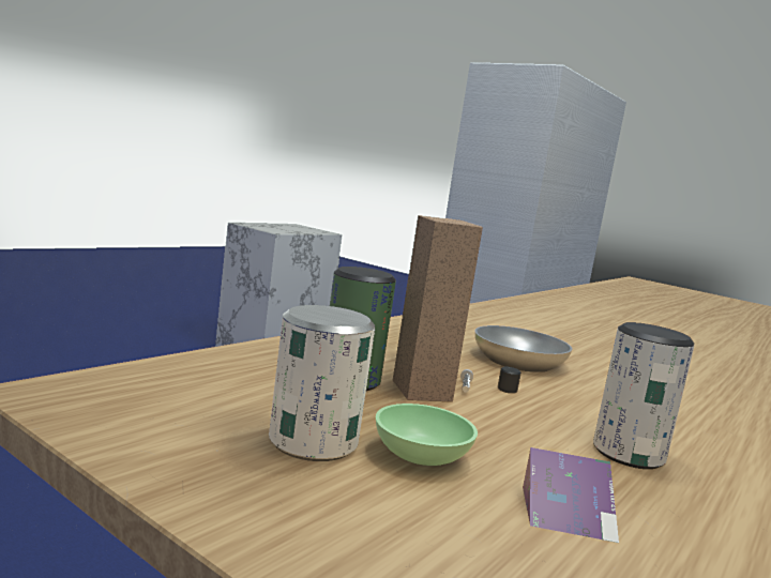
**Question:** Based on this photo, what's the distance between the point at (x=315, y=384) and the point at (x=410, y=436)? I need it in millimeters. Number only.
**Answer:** 122

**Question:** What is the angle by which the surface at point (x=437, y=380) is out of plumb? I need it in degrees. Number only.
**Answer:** 0

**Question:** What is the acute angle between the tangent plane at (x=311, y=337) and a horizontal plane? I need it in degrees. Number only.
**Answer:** 90

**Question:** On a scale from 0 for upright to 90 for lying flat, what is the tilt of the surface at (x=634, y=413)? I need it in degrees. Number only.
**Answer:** 0

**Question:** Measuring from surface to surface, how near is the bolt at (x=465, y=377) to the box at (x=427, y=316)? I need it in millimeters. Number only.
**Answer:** 19

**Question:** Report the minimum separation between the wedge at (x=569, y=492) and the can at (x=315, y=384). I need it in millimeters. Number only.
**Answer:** 136

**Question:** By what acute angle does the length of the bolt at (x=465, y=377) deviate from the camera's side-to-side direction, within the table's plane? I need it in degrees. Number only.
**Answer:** 81

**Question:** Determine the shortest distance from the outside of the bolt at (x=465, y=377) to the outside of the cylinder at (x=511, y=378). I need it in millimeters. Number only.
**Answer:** 29

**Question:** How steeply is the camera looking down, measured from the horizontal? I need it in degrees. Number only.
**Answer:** 11

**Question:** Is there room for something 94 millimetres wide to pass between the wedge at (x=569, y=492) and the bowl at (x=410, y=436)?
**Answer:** no

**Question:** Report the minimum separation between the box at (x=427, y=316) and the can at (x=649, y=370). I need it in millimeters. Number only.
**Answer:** 145

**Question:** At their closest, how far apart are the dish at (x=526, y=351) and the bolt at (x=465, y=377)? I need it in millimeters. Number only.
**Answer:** 84

